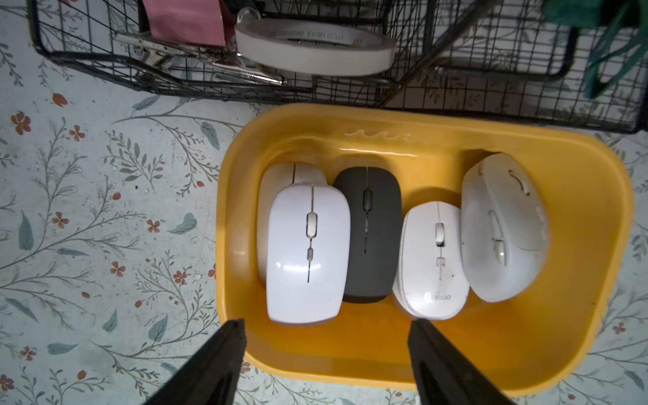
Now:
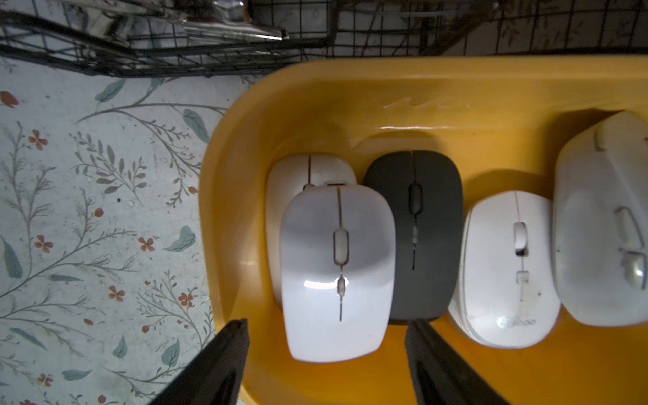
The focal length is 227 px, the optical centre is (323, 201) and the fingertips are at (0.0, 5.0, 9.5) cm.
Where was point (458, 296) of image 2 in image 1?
[398, 277]
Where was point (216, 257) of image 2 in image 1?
[224, 234]
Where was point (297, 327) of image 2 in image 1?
[276, 287]
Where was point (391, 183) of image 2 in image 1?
[351, 188]
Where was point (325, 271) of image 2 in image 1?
[299, 242]
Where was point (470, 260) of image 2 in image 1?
[406, 249]
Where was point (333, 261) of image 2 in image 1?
[305, 234]
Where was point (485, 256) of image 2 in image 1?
[417, 246]
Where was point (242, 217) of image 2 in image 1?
[242, 206]
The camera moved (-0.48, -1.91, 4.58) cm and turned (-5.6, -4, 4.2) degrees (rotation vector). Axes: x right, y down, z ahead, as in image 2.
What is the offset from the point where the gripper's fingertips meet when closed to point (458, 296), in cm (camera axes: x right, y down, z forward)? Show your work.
Same point in image 1: (398, 277)
Lens distortion: small
Corrected for the turn = (398, 277) rotated by (5.6, 4, -4.2) degrees = (418, 248)
Disparity in y = 248 - 296 = -48 px
Pixels from centre = 248 - 201 = 47 px
Depth = (focal length · move down - pixels from centre · move ahead) / disparity = (227 · (-1.91) - 47 · 4.58) / (-48) = (-433.57 - 215.26) / (-48) = -648.83 / (-48) = 13.5 cm
Right of the camera ≈ 8.0 cm
Down from the camera ≈ 5.3 cm
Offset = (right, down, depth) - fingertips = (8.0, 5.3, 13.5) - (0.0, 5.0, 9.5) = (8.0, 0.3, 4.0) cm
Between the fingers? no
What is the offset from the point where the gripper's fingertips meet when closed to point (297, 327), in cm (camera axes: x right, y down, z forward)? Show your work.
Same point in image 1: (276, 287)
Lens distortion: small
Corrected for the turn = (276, 287) rotated by (5.6, 4, -4.2) degrees = (299, 264)
Disparity in y = 264 - 327 = -63 px
Pixels from centre = 264 - 201 = 63 px
Depth = (focal length · move down - pixels from centre · move ahead) / disparity = (227 · (-1.91) - 63 · 4.58) / (-63) = (-433.57 - 288.54) / (-63) = -722.11 / (-63) = 11.5 cm
Right of the camera ≈ -1.3 cm
Down from the camera ≈ 6.0 cm
Offset = (right, down, depth) - fingertips = (-1.3, 6.0, 11.5) - (0.0, 5.0, 9.5) = (-1.3, 1.0, 2.0) cm
Between the fingers? maybe
